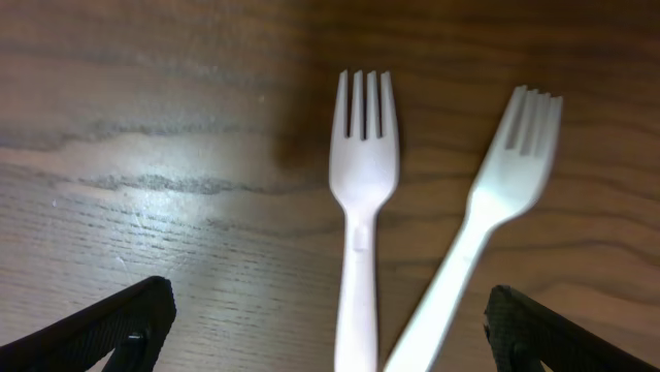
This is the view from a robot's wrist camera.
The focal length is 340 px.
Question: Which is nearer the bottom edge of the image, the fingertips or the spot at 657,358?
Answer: the spot at 657,358

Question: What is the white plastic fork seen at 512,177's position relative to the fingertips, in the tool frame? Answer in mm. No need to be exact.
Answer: 72 to the right, then 20 up, then 49 forward

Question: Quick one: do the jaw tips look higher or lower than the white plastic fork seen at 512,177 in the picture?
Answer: lower

